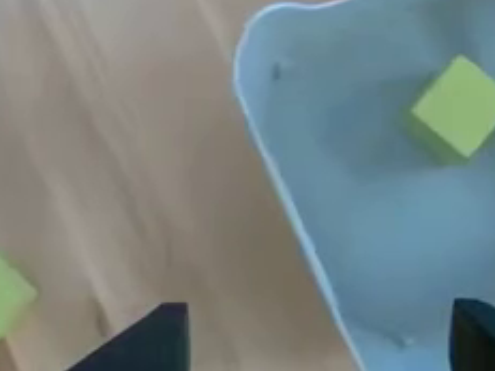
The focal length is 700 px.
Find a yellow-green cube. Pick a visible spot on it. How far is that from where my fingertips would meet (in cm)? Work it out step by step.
Where the fingertips would meet: at (329, 329), depth ≈ 10.9 cm
Yellow-green cube: at (459, 110), depth ≈ 27.3 cm
Ahead = object depth - fingertip depth = 27.3 - 10.9 = 16.4 cm
Right of the fingertips ≈ 6.7 cm
Down from the fingertips ≈ -5.8 cm
Distance = √(ahead² + right² + down²) = √(16.4² + 6.7² + (-5.8)²) = 18.6 cm
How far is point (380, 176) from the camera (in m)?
0.302
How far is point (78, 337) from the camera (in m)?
0.300
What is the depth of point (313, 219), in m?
0.301
